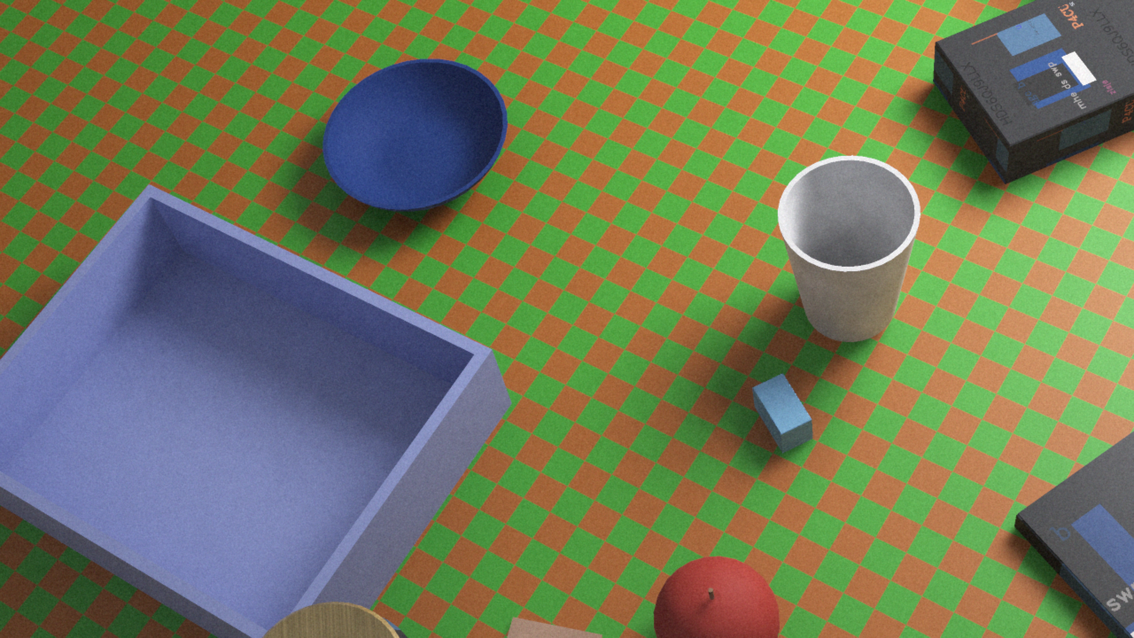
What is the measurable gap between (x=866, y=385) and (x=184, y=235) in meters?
0.440

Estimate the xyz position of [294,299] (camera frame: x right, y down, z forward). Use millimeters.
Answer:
(-171, -12, 1071)

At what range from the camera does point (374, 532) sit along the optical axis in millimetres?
933

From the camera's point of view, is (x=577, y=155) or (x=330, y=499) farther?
(x=577, y=155)

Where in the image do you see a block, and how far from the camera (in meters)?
(782, 413), 0.966 meters

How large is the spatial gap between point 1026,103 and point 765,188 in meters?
0.167

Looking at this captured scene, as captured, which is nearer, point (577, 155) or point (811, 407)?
point (811, 407)

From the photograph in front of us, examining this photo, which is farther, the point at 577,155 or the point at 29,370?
the point at 577,155

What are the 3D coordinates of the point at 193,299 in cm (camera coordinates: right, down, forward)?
(-24.0, -1.2, 109.5)

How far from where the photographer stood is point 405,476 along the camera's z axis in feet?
3.079

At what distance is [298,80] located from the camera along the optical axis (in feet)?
3.885

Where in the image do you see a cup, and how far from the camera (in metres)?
(849, 232), 1.011 metres

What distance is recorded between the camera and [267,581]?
98.2 cm

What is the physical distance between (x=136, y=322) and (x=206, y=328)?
0.048 metres

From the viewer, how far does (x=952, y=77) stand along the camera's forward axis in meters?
1.064

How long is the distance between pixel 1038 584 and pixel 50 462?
0.589 m

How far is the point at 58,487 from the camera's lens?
103.6 cm

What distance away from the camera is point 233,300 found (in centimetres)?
109.0

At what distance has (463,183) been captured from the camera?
1.104 meters
